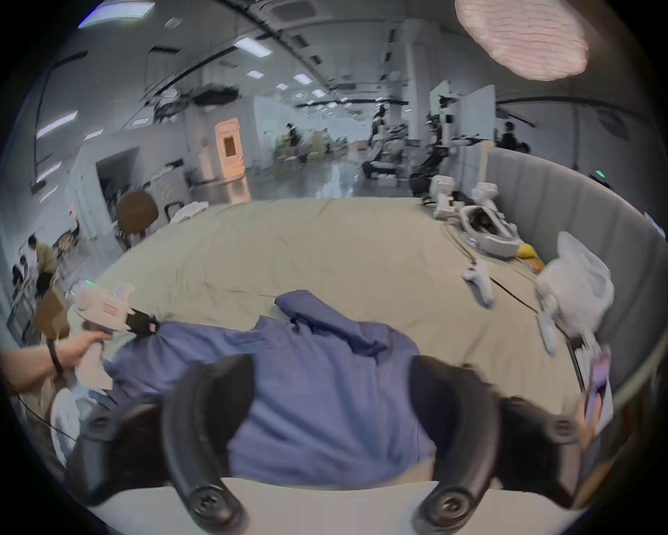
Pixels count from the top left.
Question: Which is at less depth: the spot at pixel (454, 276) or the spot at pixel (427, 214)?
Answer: The spot at pixel (454, 276)

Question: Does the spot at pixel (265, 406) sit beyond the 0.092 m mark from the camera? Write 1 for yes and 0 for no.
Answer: 1

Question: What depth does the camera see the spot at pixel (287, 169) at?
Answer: About 5.406 m

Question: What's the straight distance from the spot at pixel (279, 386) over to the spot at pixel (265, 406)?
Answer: About 0.037 m

